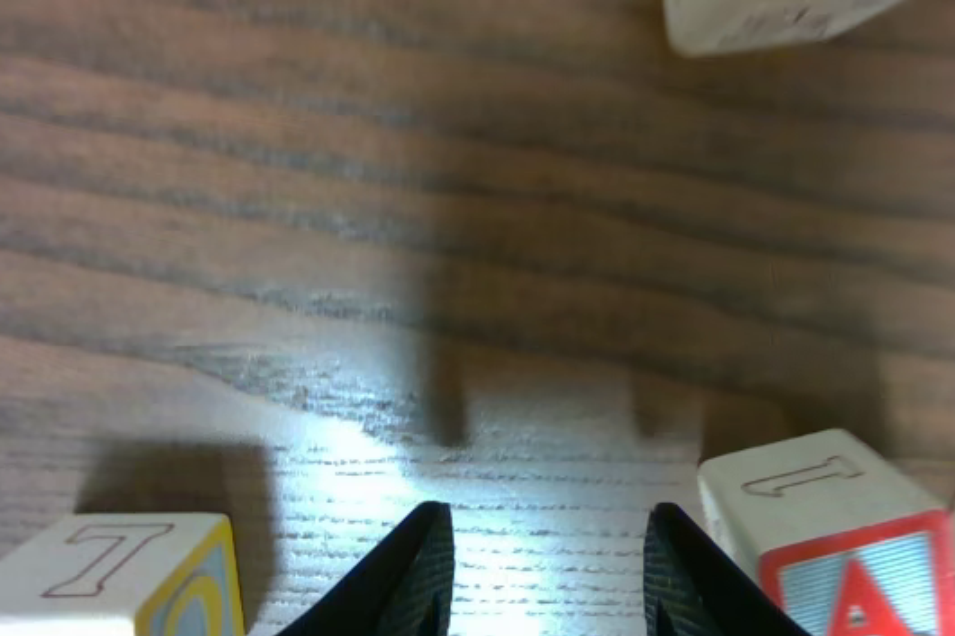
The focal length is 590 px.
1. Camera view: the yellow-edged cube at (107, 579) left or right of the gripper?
Left, I think.
